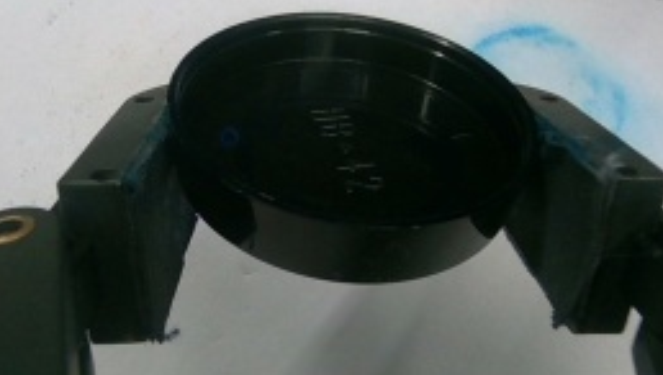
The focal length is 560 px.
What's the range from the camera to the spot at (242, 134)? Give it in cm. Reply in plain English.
The range from the camera to the spot at (242, 134) is 8.7cm.
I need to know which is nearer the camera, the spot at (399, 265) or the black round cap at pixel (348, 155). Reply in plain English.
Looking at the spot at (399, 265) and the black round cap at pixel (348, 155), the camera sits closer to the spot at (399, 265).
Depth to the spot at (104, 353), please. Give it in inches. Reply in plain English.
The range from the camera to the spot at (104, 353) is 5.6in.
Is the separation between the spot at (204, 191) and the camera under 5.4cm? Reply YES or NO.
NO.
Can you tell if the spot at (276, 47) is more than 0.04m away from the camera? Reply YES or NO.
YES.
